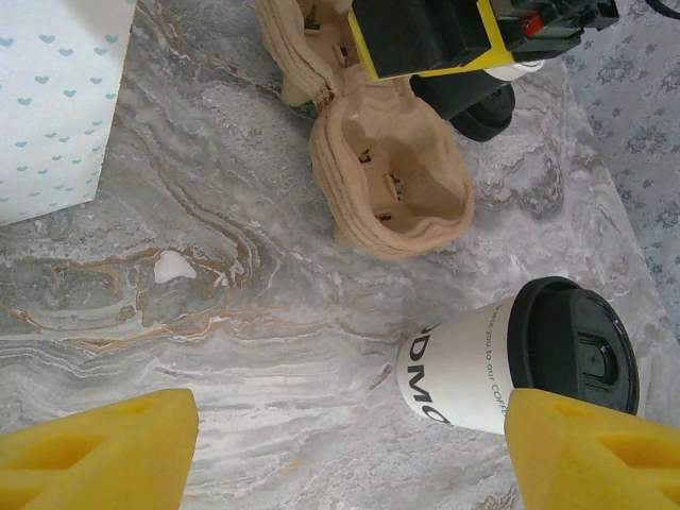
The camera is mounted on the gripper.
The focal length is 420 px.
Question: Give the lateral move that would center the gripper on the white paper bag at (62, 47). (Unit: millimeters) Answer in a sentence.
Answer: With respect to the gripper tips, the lateral displacement of the white paper bag at (62, 47) is 79 mm to the left.

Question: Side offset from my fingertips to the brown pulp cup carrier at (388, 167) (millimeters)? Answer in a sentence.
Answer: The sideways correction needed to align the end effector with the brown pulp cup carrier at (388, 167) is 27 mm to the right.

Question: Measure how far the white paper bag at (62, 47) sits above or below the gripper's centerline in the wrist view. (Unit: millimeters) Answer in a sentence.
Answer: From the hand camera's perspective, the white paper bag at (62, 47) is offset from the gripper centerline by 74 mm up.

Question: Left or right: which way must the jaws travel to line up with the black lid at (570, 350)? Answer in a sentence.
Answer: Aligning the TCP with the black lid at (570, 350) requires a shift to the right.

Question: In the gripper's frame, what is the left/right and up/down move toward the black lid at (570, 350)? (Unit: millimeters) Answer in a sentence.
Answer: To line the gripper up with the black lid at (570, 350) in its own frame, it should move 97 mm to the right and 45 mm down.

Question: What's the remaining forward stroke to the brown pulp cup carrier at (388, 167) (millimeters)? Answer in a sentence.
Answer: To be level with the brown pulp cup carrier at (388, 167), the gripper must still advance 227 mm.

